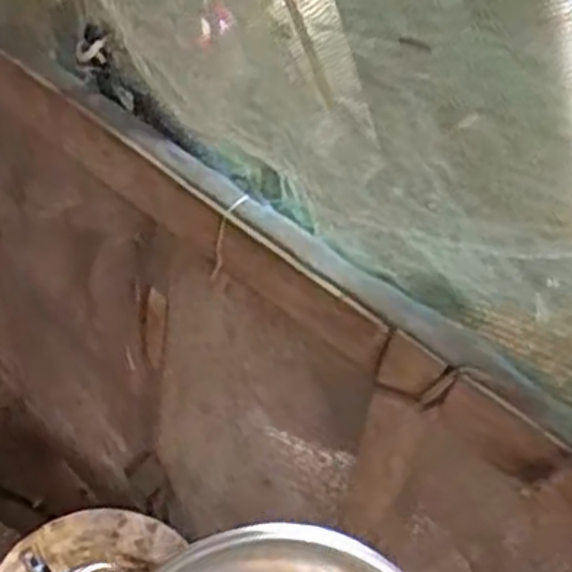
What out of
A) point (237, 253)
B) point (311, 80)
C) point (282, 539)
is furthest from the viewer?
point (237, 253)

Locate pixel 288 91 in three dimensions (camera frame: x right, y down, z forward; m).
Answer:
(0.001, -0.153, 0.702)

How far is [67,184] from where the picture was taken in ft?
3.50

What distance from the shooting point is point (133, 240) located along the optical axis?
3.299 feet

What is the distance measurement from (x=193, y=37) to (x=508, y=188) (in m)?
0.29

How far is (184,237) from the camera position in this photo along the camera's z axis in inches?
35.61

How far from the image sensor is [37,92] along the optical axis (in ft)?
3.25

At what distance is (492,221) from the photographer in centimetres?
64.7

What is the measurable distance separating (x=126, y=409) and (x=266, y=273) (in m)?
0.46

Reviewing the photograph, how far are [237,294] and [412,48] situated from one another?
381 mm

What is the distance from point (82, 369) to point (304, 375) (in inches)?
18.64

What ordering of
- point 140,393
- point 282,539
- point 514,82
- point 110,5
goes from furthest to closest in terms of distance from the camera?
1. point 140,393
2. point 110,5
3. point 514,82
4. point 282,539

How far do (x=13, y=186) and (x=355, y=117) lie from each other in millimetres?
653

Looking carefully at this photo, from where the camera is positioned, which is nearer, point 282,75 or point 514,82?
point 514,82

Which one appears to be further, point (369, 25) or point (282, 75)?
point (282, 75)

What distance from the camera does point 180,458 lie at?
1127 millimetres

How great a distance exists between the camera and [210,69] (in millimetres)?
744

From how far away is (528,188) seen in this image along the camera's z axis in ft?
1.95

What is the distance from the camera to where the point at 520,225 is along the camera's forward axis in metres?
0.63

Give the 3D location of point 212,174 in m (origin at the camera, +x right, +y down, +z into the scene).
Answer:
(-0.075, -0.113, 0.892)

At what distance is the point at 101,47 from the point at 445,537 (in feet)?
2.05

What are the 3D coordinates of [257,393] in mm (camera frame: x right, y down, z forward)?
(-33, 122, 1001)
